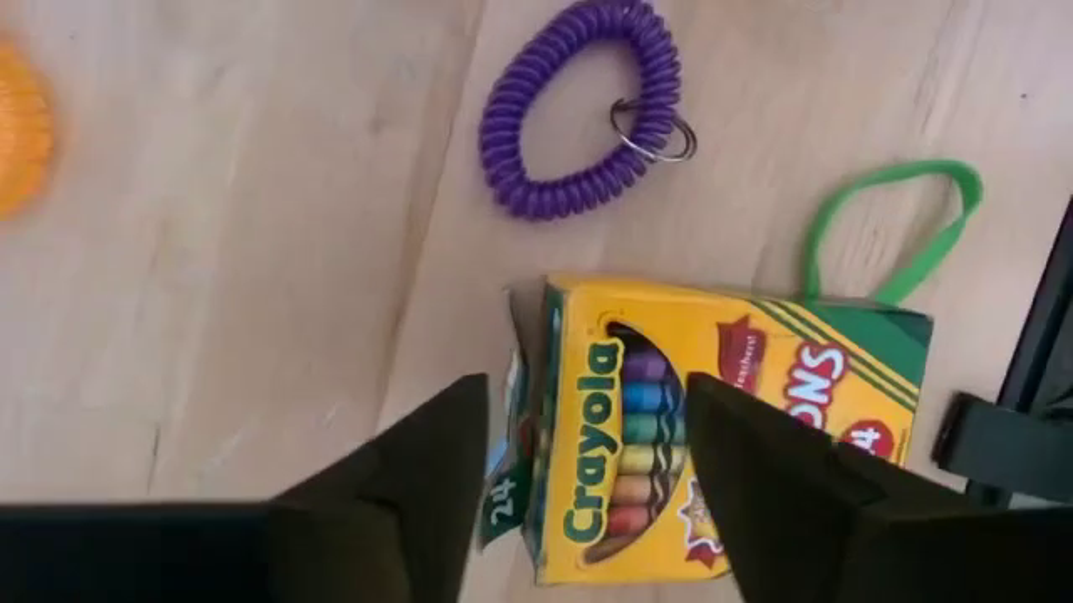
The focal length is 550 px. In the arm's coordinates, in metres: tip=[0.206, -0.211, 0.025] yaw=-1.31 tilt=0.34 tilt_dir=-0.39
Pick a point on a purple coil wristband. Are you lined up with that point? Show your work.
Purple coil wristband: at (577, 109)
Where the gripper would land: (569, 383)
Error right in the picture ≈ 0.006 m
Error up in the picture ≈ 0.067 m
Picture right, in the arm's axes = (cos(yaw), sin(yaw)) = (cos(-1.31), sin(-1.31)) = (0.258, -0.966)
Picture up, in the arm's axes = (-sin(yaw), cos(yaw)) = (0.966, 0.258)
Move = error right × picture right + error up × picture up = 0.006 × (0.258, -0.966) + 0.067 × (0.966, 0.258) = (0.066, 0.011) m
Goal = tip + move = (0.206, -0.211) + (0.066, 0.011) = (0.272, -0.200) m
Length of the move = √(0.066² + 0.011²) = 0.067 m
Lined up (within 0.02 m)? 0.067 ≥ 0.02, so no
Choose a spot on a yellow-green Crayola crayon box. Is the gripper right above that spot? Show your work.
Yellow-green Crayola crayon box: at (698, 349)
Where the gripper would land: (569, 383)
Error right in the picture ≈ 0.031 m
Error up in the picture ≈ 0.007 m
Picture right, in the arm's axes = (cos(yaw), sin(yaw)) = (cos(-1.31), sin(-1.31)) = (0.258, -0.966)
Picture up, in the arm's axes = (-sin(yaw), cos(yaw)) = (0.966, 0.258)
Move = error right × picture right + error up × picture up = 0.031 × (0.258, -0.966) + 0.007 × (0.966, 0.258) = (0.015, -0.028) m
Goal = tip + move = (0.206, -0.211) + (0.015, -0.028) = (0.221, -0.239) m
Length of the move = √(0.015² + (-0.028)²) = 0.032 m
Lined up (within 0.02 m)? 0.032 ≥ 0.02, so no
